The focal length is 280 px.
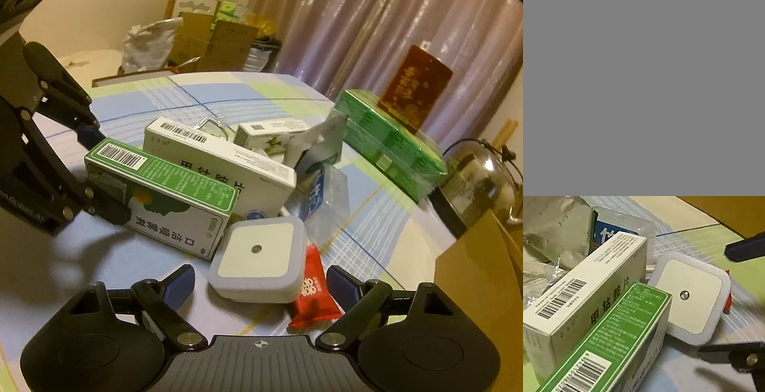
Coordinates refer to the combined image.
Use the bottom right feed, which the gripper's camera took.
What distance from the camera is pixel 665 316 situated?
187 millimetres

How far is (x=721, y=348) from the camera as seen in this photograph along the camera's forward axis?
0.178 m

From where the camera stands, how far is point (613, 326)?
0.160 metres

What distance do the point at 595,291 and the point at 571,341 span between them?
0.107ft

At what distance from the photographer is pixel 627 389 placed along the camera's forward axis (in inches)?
6.31

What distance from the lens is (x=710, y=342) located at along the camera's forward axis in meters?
0.237

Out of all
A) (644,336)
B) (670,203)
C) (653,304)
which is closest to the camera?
(644,336)

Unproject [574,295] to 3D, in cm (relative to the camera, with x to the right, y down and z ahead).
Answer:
(-3.9, 0.0, 15.6)

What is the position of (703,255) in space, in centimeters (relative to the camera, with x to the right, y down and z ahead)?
(7.7, -4.9, 34.7)

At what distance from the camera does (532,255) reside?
1.017ft

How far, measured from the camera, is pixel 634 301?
17.9cm

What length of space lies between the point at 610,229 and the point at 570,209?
0.154 ft

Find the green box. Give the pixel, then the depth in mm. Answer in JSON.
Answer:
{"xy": [600, 373], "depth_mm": 135}

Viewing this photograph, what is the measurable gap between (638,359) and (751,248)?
13.2cm

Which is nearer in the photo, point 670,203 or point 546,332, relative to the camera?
point 546,332

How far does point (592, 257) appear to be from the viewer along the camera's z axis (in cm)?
19.0

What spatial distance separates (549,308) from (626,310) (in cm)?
4.8
